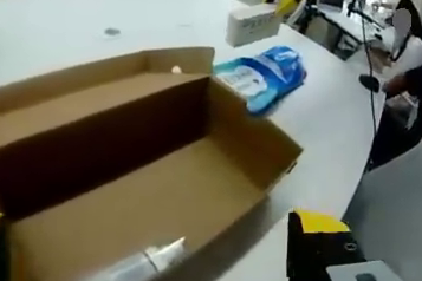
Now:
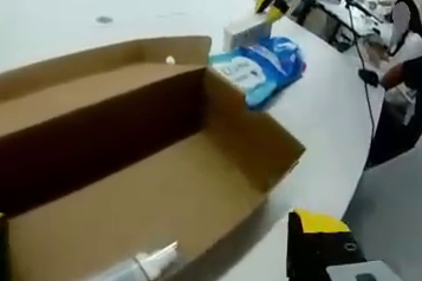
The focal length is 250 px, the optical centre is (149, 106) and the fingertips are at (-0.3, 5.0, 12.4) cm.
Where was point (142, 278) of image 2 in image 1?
[151, 270]
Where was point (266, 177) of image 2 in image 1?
[267, 178]
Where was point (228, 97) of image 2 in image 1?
[230, 104]
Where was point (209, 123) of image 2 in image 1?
[212, 129]
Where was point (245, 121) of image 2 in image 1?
[247, 127]
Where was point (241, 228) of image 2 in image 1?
[242, 223]
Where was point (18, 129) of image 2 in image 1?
[33, 133]
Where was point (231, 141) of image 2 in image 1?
[233, 146]
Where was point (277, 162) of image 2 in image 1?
[277, 164]
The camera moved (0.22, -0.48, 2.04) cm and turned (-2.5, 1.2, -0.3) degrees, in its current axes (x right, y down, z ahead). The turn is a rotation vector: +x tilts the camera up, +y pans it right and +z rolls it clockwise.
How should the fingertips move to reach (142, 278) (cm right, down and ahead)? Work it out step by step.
Same point in image 1: (151, 270)
Lens distortion: too large to triangulate
Estimated depth ≈ 16.6 cm
Right of the camera ≈ -0.5 cm
Down from the camera ≈ 13.8 cm
Offset = (right, down, depth) - fingertips = (-0.5, 13.8, 16.6) - (-0.3, 5.0, 12.4) = (-0.2, 8.8, 4.2) cm
Between the fingers? no
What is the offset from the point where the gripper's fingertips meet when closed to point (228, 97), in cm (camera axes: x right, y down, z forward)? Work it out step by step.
Same point in image 1: (230, 104)
Lens distortion: small
Without the rotation = (230, 104) rotated by (2.5, -1.2, 0.3) degrees = (224, 94)
Disparity in x = 224 - 228 = -4 px, too small to triangulate
Estimated depth ≈ 27.7 cm
Right of the camera ≈ 9.1 cm
Down from the camera ≈ -1.0 cm
Offset = (right, down, depth) - fingertips = (9.1, -1.0, 27.7) - (-0.3, 5.0, 12.4) = (9.4, -6.0, 15.3) cm
Between the fingers? no
